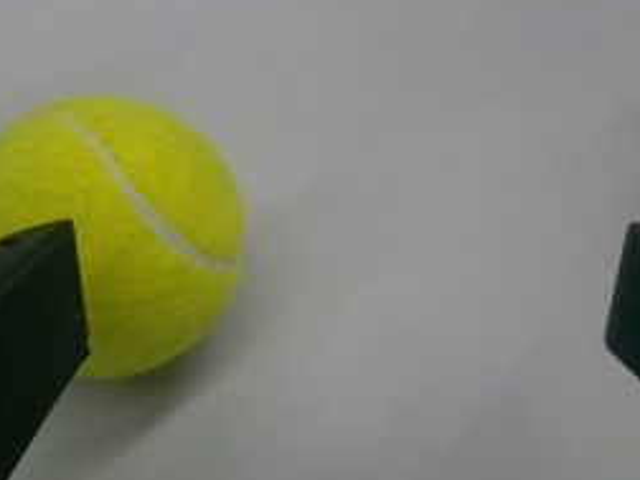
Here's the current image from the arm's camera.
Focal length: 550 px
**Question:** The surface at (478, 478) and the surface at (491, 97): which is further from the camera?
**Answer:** surface at (491, 97)

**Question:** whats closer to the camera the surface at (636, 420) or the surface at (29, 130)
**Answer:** surface at (29, 130)

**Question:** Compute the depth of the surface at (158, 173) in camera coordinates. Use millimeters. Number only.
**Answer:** 112

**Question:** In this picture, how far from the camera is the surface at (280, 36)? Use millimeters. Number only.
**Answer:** 231

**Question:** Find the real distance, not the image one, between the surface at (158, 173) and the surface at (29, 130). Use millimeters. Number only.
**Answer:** 29

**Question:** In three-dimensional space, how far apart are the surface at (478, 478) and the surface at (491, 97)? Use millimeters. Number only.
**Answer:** 162

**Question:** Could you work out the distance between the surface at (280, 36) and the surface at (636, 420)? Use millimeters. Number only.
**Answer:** 197

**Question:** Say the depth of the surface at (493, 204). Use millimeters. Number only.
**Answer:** 223

